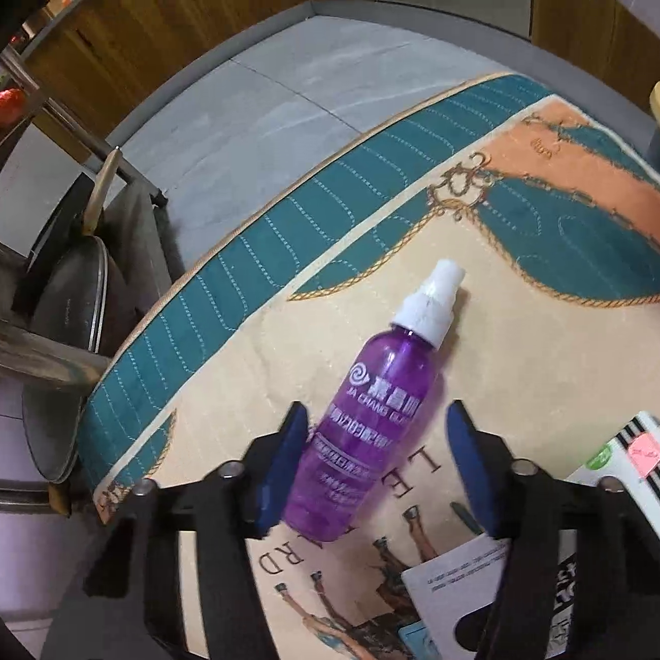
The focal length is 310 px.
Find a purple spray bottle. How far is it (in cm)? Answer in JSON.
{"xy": [379, 427], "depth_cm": 10.5}
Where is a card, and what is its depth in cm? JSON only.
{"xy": [460, 579], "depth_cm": 8.8}
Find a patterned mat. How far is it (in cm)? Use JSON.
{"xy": [557, 356], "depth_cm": 12.3}
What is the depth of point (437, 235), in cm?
14.8
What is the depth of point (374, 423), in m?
0.104
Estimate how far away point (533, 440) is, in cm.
11.7
